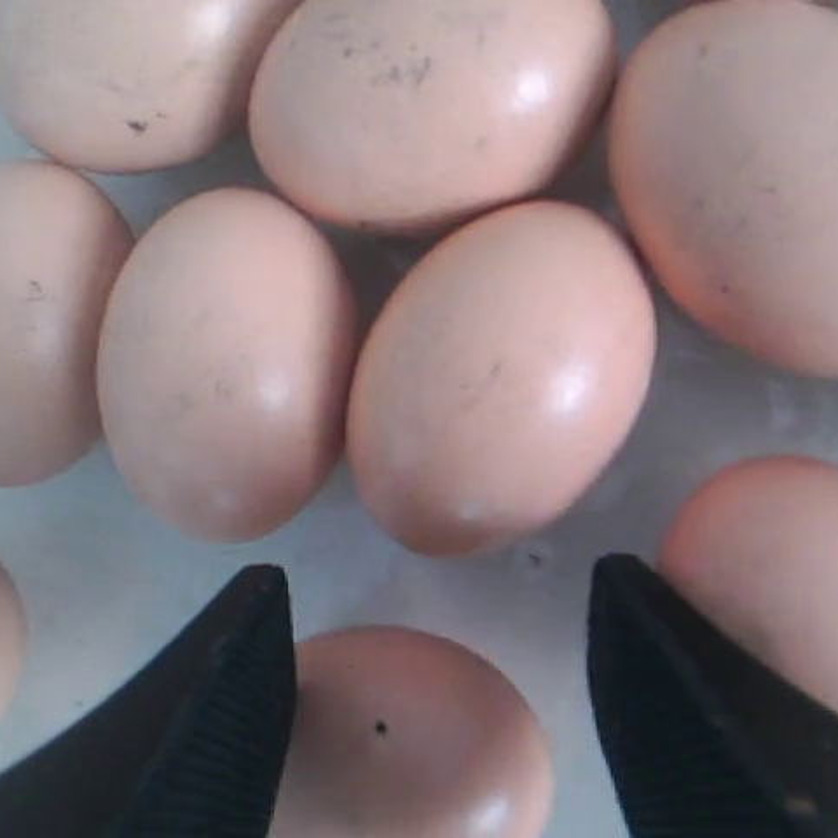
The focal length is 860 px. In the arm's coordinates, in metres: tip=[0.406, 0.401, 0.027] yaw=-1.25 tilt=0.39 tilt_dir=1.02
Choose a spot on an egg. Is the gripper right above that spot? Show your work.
Egg: at (14, 262)
Where the gripper would land: (445, 618)
Offset right in the image: about -0.073 m
Offset up in the image: about 0.051 m
Image right, in the arm's axes = (cos(yaw), sin(yaw)) = (cos(-1.25), sin(-1.25)) = (0.315, -0.949)
Image up, in the arm's axes = (-sin(yaw), cos(yaw)) = (0.949, 0.315)
Move = offset right * image right + offset up * image up = -0.073 * (0.315, -0.949) + 0.051 * (0.949, 0.315) = (0.025, 0.085) m
Goal = tip + move = (0.406, 0.401) + (0.025, 0.085) = (0.431, 0.486) m
Length of the move = sqrt(0.025^2 + 0.085^2) = 0.089 m
Lined up (within 0.02 m)? 0.089 >= 0.02, so no
